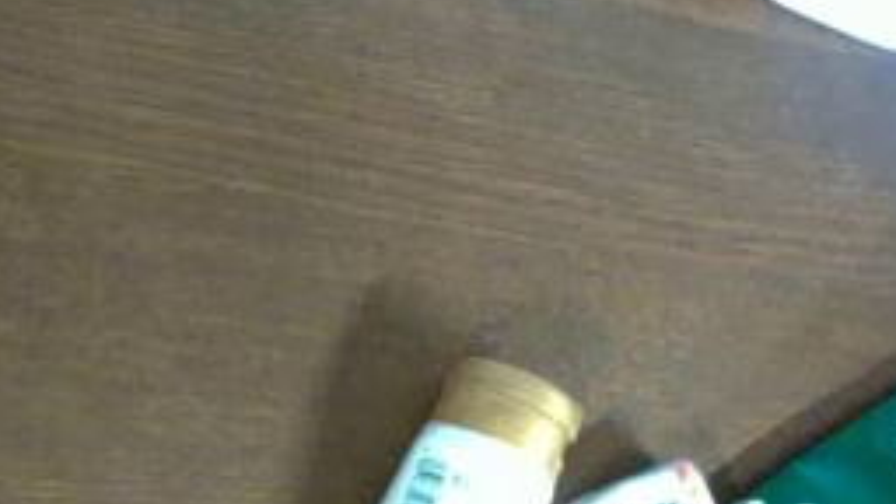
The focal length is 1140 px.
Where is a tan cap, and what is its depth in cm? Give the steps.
Location: (502, 404)
Edges: (451, 381), (571, 437)
Size in pixels = sqrt((571 - 451)**2 + (437 - 381)**2) = 132 px
True size ~ 4.4 cm
Depth = focal length * true size / size in pixels = 1140 * 4.4 / 132 = 38.0 cm
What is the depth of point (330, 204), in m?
0.409
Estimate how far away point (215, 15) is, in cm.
40.7
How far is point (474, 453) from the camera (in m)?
0.366
